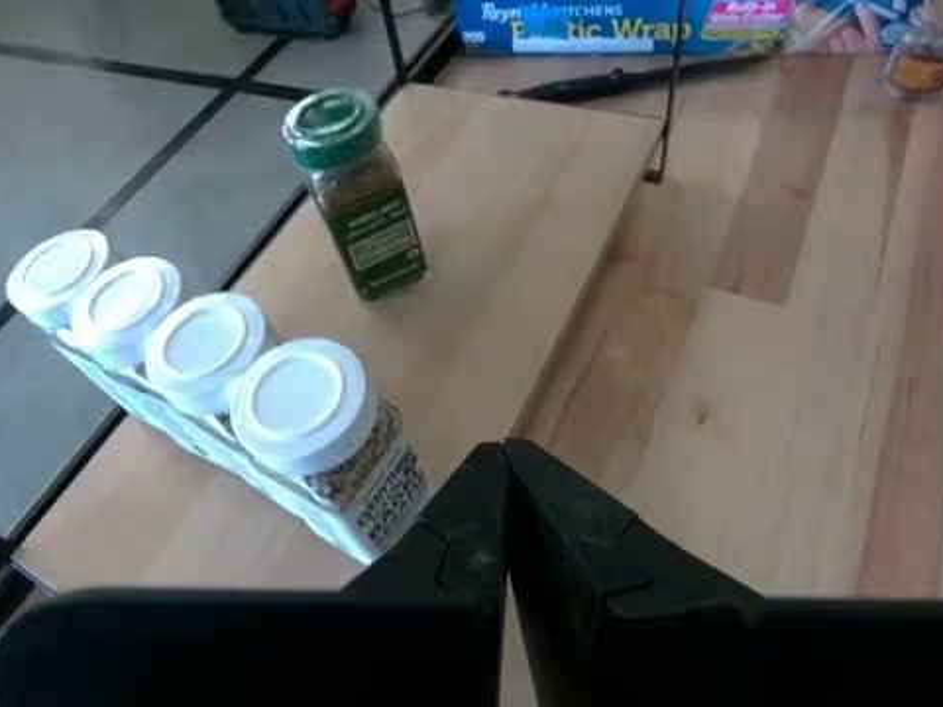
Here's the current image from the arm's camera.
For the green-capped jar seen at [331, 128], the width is 42 millimetres.
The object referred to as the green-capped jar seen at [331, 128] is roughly 112 millimetres long.
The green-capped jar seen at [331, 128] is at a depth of 277 millimetres.
